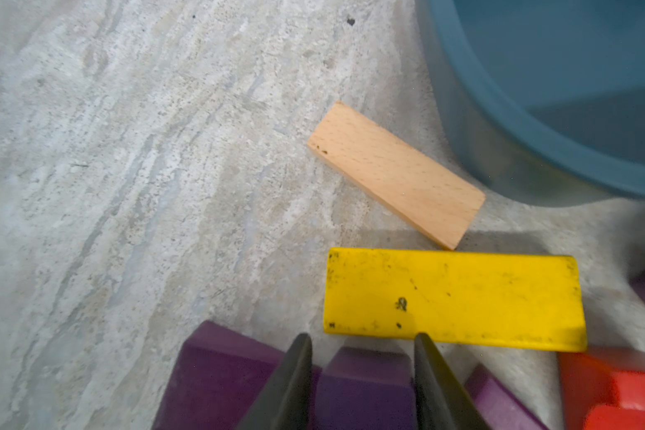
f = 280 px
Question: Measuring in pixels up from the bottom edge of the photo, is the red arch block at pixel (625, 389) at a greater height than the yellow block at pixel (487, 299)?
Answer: no

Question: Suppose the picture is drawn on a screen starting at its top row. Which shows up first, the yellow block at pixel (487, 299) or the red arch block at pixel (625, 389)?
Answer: the yellow block

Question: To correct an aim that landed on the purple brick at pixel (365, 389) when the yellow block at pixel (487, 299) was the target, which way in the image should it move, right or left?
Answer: right

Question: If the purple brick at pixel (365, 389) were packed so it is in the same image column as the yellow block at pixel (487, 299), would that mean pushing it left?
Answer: no

